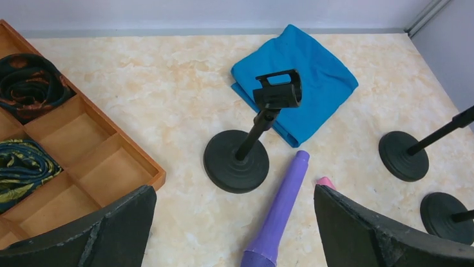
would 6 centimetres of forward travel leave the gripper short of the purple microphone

Yes.

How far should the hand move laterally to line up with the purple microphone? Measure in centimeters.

From here, 7.0 centimetres to the right.

